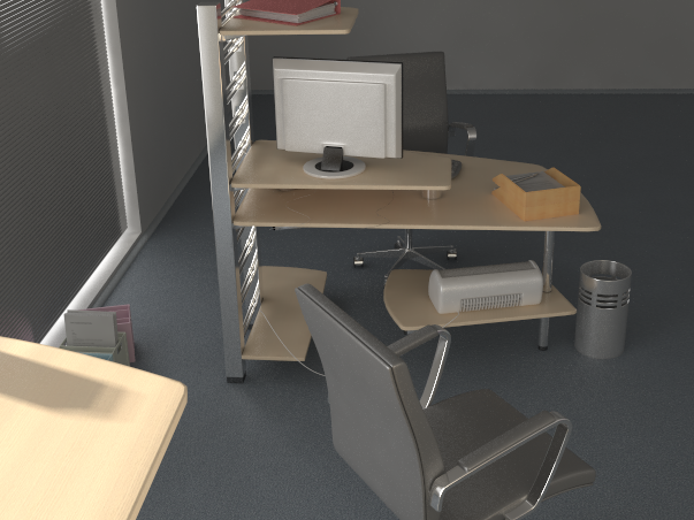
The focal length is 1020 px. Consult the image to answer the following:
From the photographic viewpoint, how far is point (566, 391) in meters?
4.16

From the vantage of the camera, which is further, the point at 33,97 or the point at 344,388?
the point at 33,97

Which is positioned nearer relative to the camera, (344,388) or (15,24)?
(344,388)

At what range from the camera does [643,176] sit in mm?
6412

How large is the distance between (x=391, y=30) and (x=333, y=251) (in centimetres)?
324

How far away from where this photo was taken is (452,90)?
829cm

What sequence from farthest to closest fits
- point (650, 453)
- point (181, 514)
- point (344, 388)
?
1. point (650, 453)
2. point (181, 514)
3. point (344, 388)

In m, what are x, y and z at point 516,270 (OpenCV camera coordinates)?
(0.69, 0.04, 4.18)

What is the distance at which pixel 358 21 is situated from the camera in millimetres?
8138

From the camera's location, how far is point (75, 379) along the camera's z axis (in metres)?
1.45

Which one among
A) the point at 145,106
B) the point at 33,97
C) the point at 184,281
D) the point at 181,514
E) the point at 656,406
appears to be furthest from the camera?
the point at 145,106

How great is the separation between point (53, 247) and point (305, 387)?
4.36 ft

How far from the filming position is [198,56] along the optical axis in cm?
685

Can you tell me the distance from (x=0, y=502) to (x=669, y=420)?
3.23 metres

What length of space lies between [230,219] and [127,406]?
2.60m

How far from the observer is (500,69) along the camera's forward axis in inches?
323

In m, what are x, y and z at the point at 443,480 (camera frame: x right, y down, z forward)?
(0.23, 0.53, 2.49)

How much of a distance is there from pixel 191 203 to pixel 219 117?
96.7 inches

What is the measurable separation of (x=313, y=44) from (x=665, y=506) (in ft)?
18.3

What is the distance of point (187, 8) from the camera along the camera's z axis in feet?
21.4

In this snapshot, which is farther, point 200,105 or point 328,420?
point 200,105

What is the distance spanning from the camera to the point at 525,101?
802cm

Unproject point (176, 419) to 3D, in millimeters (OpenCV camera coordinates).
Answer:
(-228, 213, 1359)
